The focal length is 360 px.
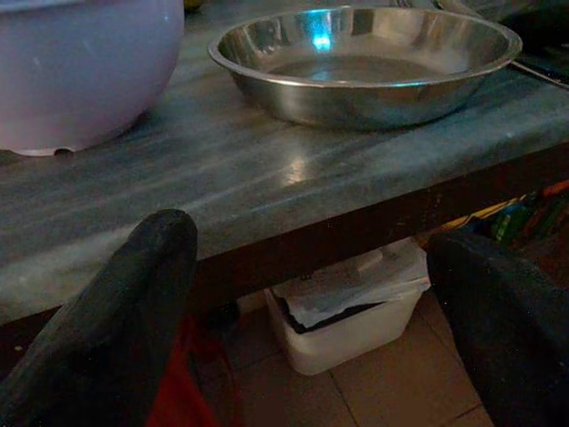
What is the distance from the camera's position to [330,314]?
0.650 m

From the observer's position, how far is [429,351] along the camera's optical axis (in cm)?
85.3

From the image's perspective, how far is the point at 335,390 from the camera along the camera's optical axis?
800 mm

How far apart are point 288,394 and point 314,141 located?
0.764 metres

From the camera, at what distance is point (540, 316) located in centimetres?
6.1

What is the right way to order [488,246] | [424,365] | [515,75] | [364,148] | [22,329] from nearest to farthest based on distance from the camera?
[488,246] < [22,329] < [364,148] < [515,75] < [424,365]

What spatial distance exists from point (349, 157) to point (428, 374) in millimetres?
815

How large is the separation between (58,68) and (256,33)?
0.135 m

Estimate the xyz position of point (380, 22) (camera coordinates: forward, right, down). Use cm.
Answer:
(24.4, 6.5, -13.0)

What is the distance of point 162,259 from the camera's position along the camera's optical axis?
0.076 metres

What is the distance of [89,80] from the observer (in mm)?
139

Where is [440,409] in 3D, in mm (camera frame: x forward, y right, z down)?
(758, 328, 414)

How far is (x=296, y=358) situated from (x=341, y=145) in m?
0.709

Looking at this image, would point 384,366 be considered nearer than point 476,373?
No

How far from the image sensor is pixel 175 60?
0.179 m

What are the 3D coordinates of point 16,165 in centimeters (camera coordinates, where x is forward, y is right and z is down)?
(16.7, -12.4, -2.2)

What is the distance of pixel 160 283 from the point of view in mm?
74

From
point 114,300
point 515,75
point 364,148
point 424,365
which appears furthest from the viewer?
point 424,365

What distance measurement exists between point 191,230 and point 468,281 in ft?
0.226

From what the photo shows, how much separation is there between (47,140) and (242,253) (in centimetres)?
9.9

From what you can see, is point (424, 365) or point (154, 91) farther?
point (424, 365)

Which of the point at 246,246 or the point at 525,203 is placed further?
the point at 525,203

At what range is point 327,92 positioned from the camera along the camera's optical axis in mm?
156
